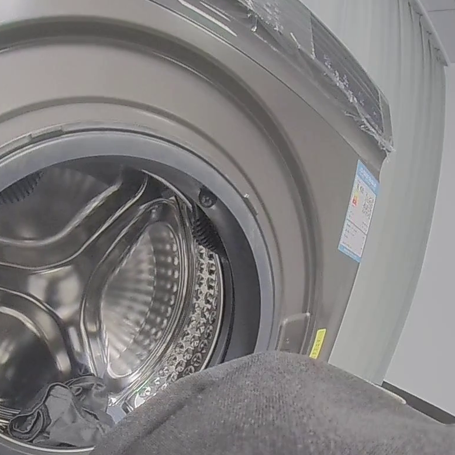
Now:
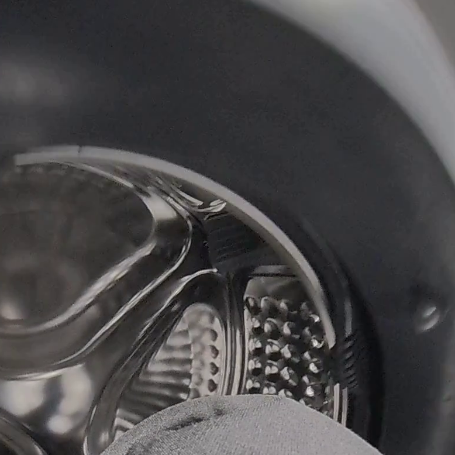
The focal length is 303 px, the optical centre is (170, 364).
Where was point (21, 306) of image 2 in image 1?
[33, 229]
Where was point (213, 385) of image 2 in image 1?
[167, 277]
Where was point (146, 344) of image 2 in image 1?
[118, 253]
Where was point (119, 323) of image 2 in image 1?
[98, 237]
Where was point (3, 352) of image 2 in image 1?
[23, 258]
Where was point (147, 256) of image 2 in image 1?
[116, 191]
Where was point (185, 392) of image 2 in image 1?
[148, 287]
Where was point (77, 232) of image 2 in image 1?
[67, 178]
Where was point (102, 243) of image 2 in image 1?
[84, 184]
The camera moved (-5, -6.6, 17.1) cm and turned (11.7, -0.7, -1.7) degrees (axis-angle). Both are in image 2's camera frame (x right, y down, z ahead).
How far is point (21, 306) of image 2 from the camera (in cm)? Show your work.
Match in image 1: (33, 229)
Lens distortion: too large to triangulate
Depth ≈ 27.1 cm
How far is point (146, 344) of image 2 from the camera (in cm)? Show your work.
Match in image 1: (118, 253)
Lens distortion: too large to triangulate
Depth ≈ 34.3 cm
